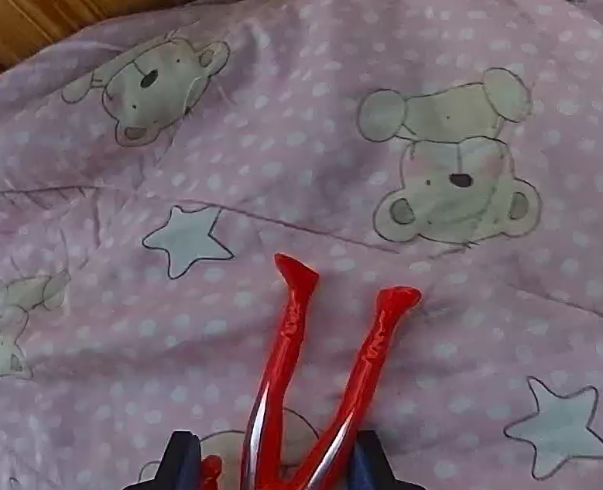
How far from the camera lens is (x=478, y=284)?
0.405 ft

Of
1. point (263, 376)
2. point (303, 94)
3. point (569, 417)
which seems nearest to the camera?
point (569, 417)

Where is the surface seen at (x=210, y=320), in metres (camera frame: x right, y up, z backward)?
(-0.027, -0.023, -0.141)

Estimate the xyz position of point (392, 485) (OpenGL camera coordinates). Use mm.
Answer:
(20, -51, -91)

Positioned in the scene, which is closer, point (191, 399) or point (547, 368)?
point (547, 368)

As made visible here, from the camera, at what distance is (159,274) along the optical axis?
15.3 centimetres

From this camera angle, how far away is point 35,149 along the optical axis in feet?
0.543

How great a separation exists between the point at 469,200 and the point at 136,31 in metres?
0.144

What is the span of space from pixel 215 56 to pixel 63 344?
120mm

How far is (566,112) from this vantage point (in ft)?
0.433

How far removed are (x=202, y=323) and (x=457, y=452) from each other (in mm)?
83

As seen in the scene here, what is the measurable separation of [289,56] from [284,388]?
0.382 feet

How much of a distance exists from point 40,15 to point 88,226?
0.106 metres

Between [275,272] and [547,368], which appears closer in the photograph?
[547,368]

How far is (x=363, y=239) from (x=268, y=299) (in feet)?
0.107

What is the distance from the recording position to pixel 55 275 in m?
0.165

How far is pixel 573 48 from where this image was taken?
138 mm

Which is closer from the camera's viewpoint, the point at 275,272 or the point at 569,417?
the point at 569,417

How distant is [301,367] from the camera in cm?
12.9

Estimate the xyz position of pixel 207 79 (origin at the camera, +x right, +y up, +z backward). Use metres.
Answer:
(-0.034, 0.062, -0.168)

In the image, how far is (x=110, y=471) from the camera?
13.1cm

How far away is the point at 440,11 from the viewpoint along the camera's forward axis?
6.21 inches

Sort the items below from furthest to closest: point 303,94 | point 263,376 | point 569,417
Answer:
point 303,94, point 263,376, point 569,417
